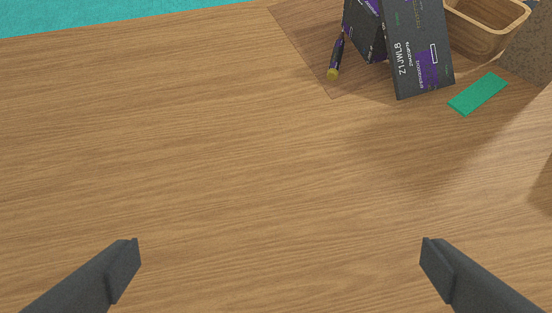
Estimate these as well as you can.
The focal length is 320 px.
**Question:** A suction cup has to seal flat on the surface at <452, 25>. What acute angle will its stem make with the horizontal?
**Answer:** 0 deg.

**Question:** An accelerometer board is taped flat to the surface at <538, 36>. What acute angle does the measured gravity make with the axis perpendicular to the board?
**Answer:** 90 deg.

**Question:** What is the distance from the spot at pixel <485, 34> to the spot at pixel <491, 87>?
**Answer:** 3 inches.

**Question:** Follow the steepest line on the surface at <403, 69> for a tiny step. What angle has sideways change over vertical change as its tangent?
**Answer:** 49 deg.

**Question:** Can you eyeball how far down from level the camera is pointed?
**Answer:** 59 deg.

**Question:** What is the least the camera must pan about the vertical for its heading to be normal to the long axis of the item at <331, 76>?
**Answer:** 75 deg.

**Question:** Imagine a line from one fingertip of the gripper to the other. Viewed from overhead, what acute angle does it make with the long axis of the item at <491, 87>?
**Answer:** 36 deg.

